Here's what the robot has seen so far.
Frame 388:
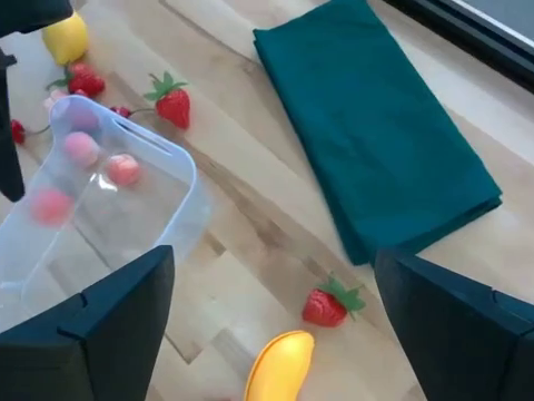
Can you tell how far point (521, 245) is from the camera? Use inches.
Its depth is about 11.2 inches.
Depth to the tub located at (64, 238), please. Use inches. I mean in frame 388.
Depth: 13.0 inches.
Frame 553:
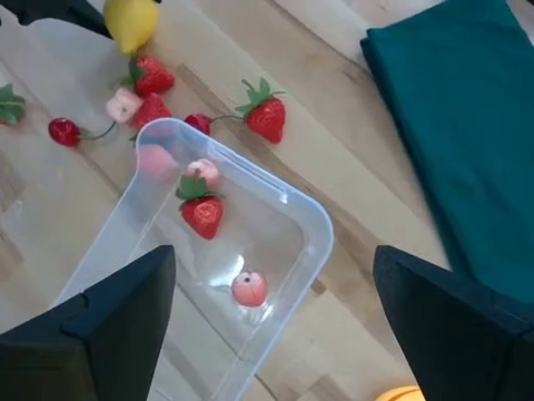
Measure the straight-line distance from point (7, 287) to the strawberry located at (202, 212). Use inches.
It comes to 7.6 inches.
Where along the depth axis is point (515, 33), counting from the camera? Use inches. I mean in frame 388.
I'd estimate 12.6 inches.
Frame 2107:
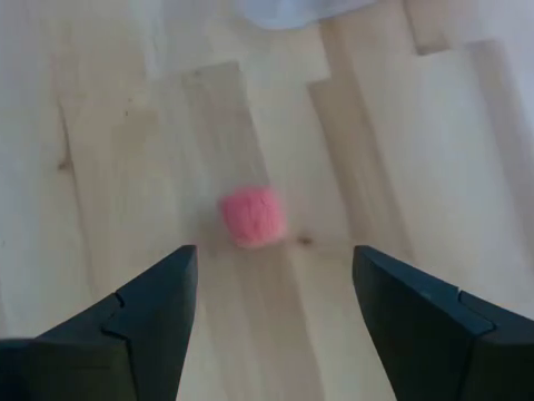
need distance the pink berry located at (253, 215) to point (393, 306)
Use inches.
I get 3.2 inches.
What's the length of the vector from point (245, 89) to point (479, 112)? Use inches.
Straight line: 4.6 inches.
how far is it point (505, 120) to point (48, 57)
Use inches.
Roughly 8.9 inches.
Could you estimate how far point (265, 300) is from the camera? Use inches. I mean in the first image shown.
It's roughly 11.7 inches from the lens.
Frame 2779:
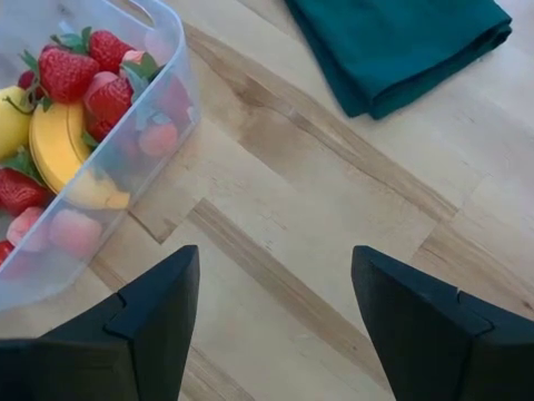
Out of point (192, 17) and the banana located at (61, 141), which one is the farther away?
Point (192, 17), by depth.
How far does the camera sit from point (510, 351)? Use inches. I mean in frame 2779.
Roughly 2.1 inches.
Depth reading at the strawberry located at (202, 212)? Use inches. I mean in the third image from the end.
Estimated at 10.9 inches.
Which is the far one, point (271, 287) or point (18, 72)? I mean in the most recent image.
Point (18, 72).
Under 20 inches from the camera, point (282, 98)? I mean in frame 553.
Yes
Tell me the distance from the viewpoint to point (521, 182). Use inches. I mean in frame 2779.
Approximately 9.4 inches.
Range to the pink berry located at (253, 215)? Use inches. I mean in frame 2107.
That's 6.2 inches.
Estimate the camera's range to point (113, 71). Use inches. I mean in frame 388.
Approximately 14.7 inches.
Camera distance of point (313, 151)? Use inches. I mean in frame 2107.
6.9 inches from the camera.
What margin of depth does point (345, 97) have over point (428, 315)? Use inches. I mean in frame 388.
Just about 9.5 inches.
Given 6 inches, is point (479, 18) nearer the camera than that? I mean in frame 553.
No
